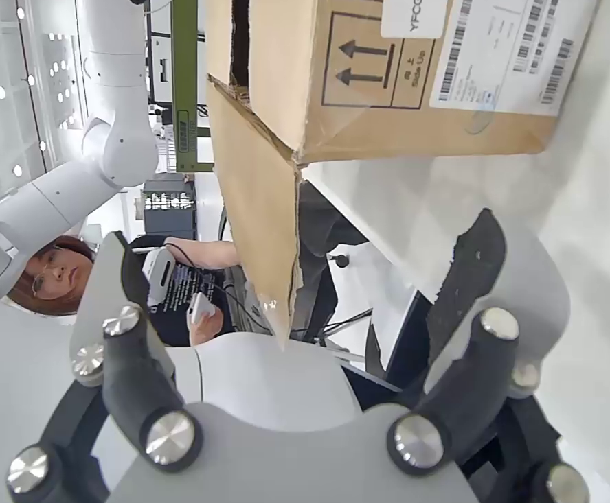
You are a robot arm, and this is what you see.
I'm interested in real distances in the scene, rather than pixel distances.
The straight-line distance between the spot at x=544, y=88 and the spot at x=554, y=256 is 0.102 metres.
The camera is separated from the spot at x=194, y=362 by 0.378 metres.
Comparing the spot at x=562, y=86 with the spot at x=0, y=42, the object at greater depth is the spot at x=0, y=42.
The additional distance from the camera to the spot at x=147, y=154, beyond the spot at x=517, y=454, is 0.453 metres.
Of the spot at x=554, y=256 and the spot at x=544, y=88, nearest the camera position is the spot at x=544, y=88.
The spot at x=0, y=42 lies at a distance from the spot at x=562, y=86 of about 7.373 metres.
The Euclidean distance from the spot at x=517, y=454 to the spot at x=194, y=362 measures 0.360 metres.
